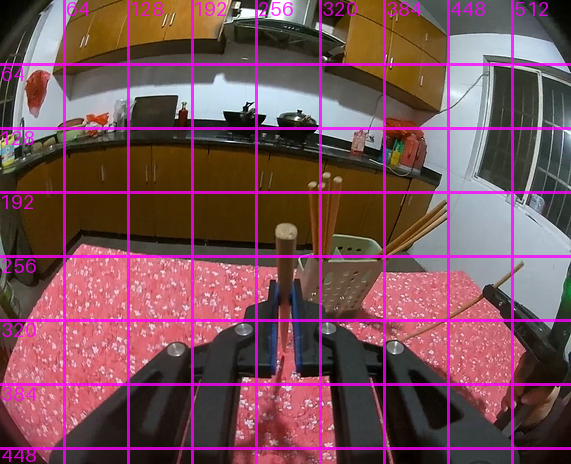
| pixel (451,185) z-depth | 4.9 feet |
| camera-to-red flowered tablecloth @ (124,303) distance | 0.9 feet |
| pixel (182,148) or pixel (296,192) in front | Pixel (182,148) |
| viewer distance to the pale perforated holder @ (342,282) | 1.0 feet |
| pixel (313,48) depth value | 4.1 feet |
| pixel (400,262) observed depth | 6.0 feet |
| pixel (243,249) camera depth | 5.2 feet |
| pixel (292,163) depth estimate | 4.4 feet |
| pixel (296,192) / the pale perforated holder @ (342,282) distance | 3.9 feet |
